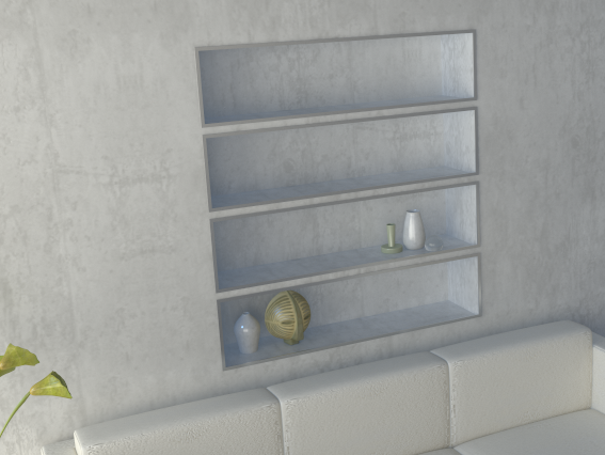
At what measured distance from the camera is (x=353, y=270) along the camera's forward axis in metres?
3.06

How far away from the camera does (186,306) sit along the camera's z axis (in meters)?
2.87

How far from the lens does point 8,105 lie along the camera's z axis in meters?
2.58

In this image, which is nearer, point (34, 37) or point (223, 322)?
point (34, 37)

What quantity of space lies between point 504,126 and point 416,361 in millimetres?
847

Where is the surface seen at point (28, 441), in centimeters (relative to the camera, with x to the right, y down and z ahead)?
(-78, 61, 278)

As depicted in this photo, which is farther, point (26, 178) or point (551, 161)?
point (551, 161)

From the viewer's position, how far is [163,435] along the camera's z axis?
2672mm

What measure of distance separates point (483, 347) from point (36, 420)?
139cm

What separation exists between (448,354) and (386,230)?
516mm

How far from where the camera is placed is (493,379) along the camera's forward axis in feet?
9.99

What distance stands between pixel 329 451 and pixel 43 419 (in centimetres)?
84

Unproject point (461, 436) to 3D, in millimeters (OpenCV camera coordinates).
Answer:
(517, 679, 3055)

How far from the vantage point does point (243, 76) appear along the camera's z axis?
302 cm

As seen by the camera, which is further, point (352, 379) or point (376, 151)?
point (376, 151)

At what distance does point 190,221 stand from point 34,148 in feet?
1.58

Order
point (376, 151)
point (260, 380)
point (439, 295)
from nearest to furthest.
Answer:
point (260, 380) → point (376, 151) → point (439, 295)

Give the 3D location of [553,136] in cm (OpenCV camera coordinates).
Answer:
(87, -32, 324)

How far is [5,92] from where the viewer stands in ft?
8.45

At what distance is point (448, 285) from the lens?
136 inches

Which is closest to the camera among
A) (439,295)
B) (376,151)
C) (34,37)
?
(34,37)

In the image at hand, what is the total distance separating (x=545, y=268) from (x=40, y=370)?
173 centimetres

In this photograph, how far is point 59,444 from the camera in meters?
2.76
